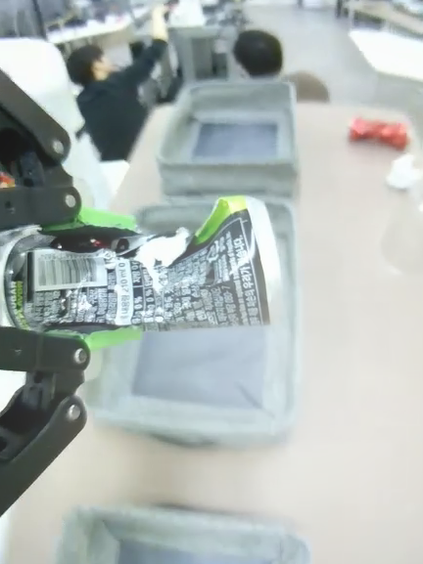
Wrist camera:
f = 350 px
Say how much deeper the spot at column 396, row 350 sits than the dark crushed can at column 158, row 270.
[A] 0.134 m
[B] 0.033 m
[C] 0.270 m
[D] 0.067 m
C
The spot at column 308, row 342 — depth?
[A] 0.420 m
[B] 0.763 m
A
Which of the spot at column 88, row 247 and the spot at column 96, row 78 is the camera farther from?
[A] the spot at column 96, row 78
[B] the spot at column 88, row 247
A
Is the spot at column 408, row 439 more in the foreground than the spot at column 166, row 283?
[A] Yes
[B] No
B
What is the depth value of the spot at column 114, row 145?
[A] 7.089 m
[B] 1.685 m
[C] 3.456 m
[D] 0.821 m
B
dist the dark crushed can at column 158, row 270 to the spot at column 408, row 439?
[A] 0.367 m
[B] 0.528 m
A
